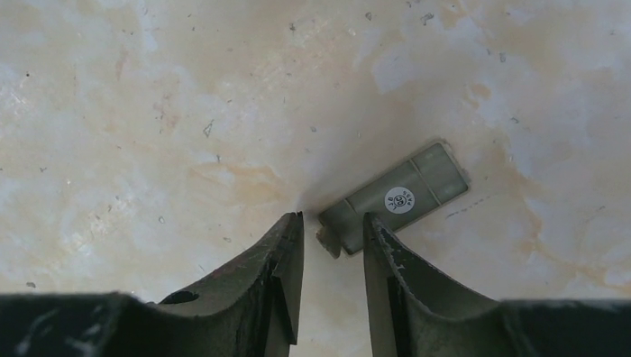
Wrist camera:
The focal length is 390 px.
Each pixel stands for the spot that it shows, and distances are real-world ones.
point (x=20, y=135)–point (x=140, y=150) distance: 51 millimetres
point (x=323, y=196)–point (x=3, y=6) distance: 134 millimetres
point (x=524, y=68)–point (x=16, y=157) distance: 199 millimetres
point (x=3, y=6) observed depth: 145 millimetres
